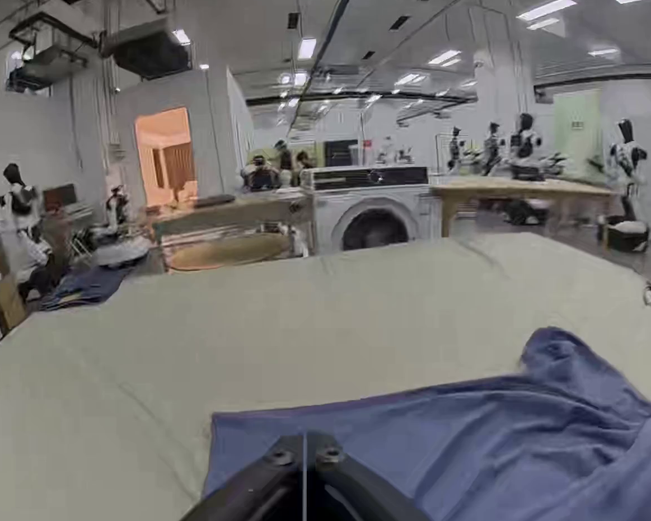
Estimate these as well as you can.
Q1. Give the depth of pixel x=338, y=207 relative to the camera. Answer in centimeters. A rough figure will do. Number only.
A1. 147

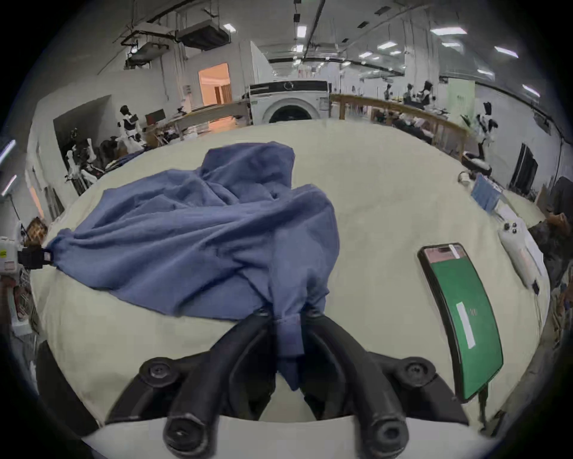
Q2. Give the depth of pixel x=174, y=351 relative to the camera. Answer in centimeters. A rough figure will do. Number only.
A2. 9

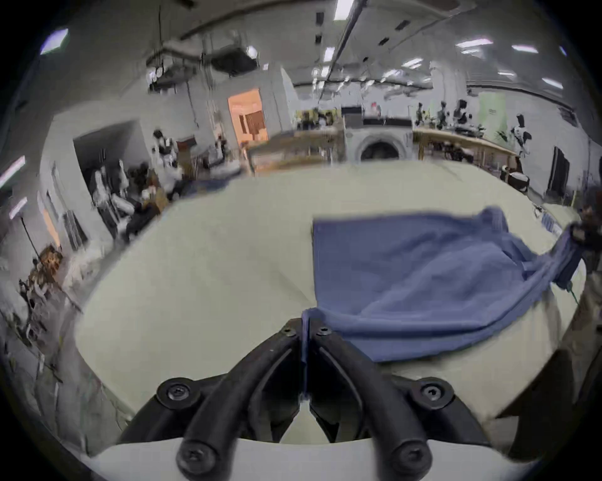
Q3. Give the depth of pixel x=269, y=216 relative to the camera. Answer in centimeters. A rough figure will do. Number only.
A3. 50

